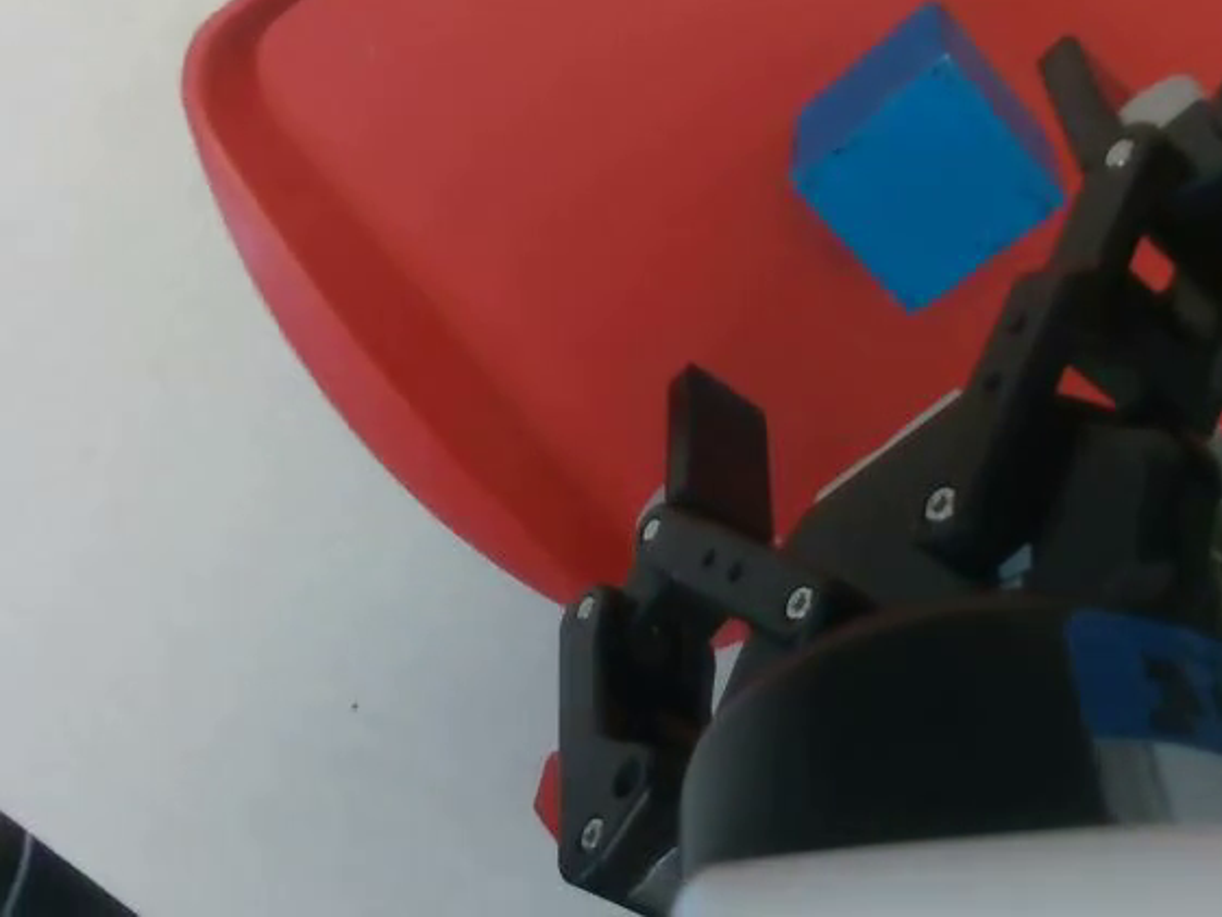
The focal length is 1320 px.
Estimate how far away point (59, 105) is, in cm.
39.9
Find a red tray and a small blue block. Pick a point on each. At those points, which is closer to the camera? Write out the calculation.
Red tray: pixel (495, 116), depth: about 38.1 cm
Small blue block: pixel (922, 160), depth: about 32.7 cm
Compare the depths: 32.7 < 38.1
Closer to the camera: small blue block
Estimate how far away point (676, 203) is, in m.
0.389
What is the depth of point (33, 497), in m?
0.483
